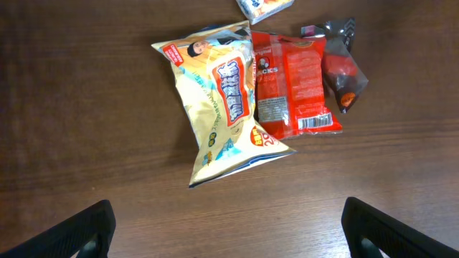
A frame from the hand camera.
Right now, the packet at <345, 78> is 30.4 centimetres from the gripper tips.
The depth of the snack bag at <211, 58> is 28.5 centimetres.
To face the snack bag at <211, 58> head-on, the arm should shift in its camera frame up.
The side of the gripper that the snack bag at <211, 58> is on is the left.
